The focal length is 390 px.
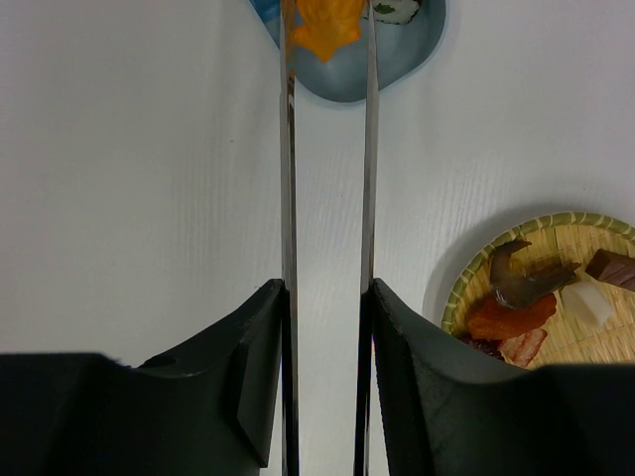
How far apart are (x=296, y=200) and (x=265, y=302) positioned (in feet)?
0.567

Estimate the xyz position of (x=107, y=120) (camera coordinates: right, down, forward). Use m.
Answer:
(-0.151, -0.083, 0.269)

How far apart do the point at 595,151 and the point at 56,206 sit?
39.7cm

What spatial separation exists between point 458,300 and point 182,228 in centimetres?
21.0

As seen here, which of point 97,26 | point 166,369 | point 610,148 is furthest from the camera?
point 610,148

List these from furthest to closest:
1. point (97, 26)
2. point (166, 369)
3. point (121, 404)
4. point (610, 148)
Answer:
point (610, 148) → point (97, 26) → point (166, 369) → point (121, 404)

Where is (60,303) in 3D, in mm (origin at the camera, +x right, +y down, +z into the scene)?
(-203, 51, 297)

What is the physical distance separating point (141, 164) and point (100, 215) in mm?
50

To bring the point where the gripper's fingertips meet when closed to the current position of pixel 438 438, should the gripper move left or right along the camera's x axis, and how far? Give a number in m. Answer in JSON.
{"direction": "right", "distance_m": 0.017}

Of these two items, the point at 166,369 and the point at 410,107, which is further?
the point at 410,107

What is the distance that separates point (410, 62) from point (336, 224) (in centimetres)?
12.2

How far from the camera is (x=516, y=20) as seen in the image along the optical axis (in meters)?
0.260

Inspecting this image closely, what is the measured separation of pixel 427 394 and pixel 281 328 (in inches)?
3.15

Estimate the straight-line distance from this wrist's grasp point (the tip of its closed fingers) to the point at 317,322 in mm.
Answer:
162

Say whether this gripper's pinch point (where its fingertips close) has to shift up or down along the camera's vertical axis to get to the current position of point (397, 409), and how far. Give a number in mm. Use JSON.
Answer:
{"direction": "down", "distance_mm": 20}

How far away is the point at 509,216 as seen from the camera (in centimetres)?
28.9

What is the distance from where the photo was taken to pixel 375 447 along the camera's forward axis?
1.082 feet

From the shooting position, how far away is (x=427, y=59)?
10.43 inches

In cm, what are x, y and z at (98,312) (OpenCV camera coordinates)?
(-17.4, 5.8, 29.9)

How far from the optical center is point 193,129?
0.891ft

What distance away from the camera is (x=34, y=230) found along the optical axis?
0.285 m

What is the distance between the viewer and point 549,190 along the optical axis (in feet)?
0.936

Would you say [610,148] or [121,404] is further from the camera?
[610,148]

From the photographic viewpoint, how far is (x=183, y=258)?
0.291m

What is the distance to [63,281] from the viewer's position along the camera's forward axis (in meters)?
0.293

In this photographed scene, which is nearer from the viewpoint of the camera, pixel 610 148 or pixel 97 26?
pixel 97 26

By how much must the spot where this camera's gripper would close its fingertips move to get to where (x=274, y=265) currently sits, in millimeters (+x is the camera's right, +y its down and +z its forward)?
(-37, 1, 144)
